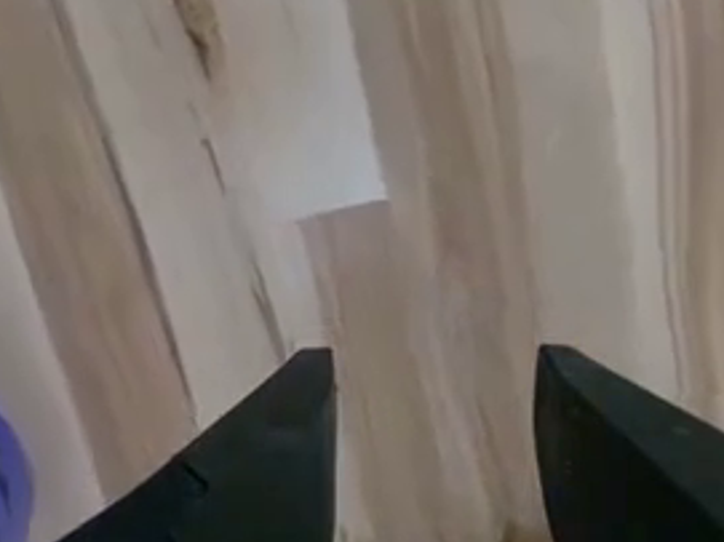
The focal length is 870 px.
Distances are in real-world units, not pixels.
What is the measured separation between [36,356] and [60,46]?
0.378 feet

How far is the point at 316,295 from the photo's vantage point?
32.9 cm

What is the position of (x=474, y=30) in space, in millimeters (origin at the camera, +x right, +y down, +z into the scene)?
(40, -85, 303)

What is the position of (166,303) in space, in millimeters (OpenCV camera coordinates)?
(-73, 12, 325)

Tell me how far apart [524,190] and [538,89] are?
0.038m

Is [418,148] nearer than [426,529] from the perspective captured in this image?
Yes

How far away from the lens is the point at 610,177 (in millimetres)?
324

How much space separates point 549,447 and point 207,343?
0.244m

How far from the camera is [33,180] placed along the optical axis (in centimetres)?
30.6

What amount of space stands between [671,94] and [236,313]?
0.181 metres

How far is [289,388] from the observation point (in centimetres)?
9.3

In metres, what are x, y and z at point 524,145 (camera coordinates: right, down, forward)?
(0.060, -0.046, 0.318)

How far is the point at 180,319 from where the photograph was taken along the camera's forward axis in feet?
1.072

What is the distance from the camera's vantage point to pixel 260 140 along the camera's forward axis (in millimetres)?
309

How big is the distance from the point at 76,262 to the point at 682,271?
23.1 centimetres

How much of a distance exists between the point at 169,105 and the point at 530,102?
12.9 cm

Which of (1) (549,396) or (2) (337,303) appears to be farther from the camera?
(2) (337,303)

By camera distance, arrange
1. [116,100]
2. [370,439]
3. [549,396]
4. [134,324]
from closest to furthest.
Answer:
[549,396], [116,100], [134,324], [370,439]

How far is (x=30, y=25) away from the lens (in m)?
0.289

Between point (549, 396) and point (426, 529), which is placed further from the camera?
point (426, 529)

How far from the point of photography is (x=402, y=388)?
13.53 inches

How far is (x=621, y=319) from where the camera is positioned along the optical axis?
0.343 meters

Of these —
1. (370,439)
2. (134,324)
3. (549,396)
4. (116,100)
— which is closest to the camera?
(549,396)
